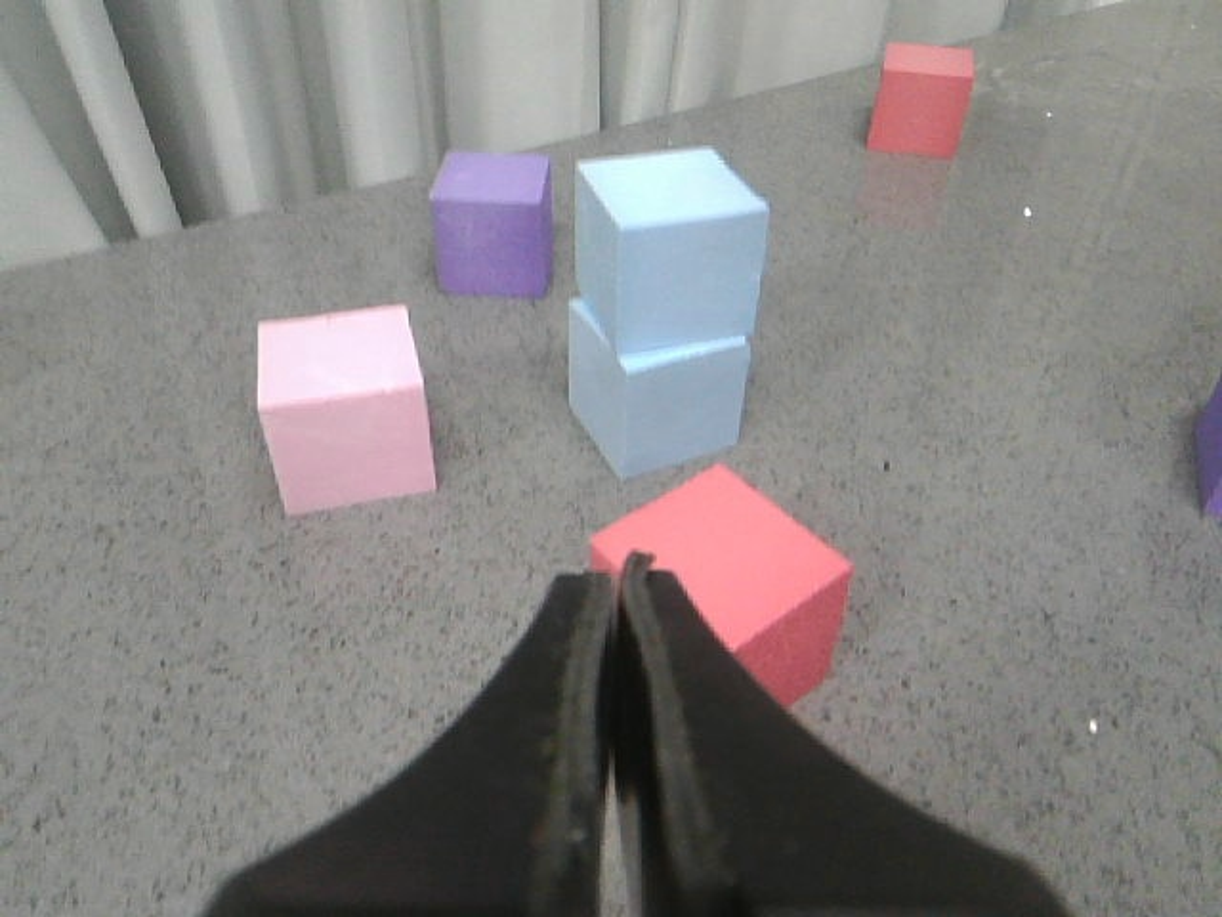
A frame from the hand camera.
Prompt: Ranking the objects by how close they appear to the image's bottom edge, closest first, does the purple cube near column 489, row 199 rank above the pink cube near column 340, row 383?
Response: No.

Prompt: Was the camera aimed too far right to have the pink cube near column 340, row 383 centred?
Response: Yes.

